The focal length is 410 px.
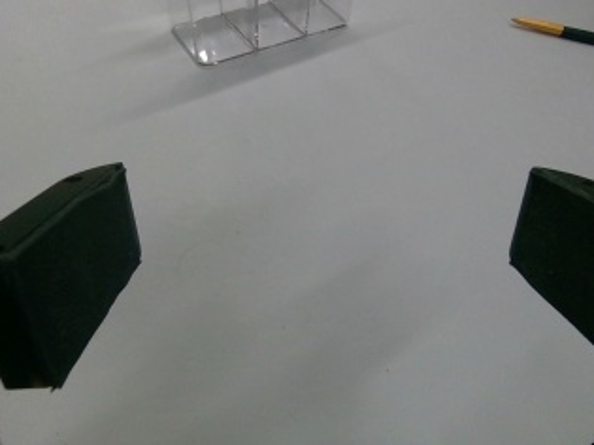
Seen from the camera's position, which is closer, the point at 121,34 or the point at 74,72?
the point at 74,72

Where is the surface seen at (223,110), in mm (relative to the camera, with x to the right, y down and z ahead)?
(-46, -70, 255)

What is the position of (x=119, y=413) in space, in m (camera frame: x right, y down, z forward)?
(-0.066, 0.072, 0.153)

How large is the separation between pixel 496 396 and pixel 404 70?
220 millimetres

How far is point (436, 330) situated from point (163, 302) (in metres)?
0.121

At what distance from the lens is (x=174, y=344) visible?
170mm

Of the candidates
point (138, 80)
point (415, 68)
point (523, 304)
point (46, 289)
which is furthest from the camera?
point (415, 68)

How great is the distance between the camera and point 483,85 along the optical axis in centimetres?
28.5

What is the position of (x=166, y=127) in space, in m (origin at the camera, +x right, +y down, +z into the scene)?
(-0.077, -0.057, 0.244)

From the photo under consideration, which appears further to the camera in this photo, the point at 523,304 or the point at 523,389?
the point at 523,304

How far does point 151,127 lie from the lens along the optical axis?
0.243 m

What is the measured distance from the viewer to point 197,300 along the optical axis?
0.595 ft

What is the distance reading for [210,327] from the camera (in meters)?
0.175

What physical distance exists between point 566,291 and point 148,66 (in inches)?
10.90

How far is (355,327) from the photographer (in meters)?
0.179

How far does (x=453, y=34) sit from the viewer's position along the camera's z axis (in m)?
0.322

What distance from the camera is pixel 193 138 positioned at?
0.239m

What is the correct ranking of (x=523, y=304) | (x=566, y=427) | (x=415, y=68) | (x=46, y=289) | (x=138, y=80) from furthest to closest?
(x=415, y=68) → (x=138, y=80) → (x=523, y=304) → (x=566, y=427) → (x=46, y=289)

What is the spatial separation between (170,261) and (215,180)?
53mm

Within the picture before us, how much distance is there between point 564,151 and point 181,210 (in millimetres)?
232

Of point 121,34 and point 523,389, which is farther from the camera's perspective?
point 121,34

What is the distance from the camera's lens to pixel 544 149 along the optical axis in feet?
0.822

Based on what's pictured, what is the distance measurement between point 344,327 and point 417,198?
0.283ft
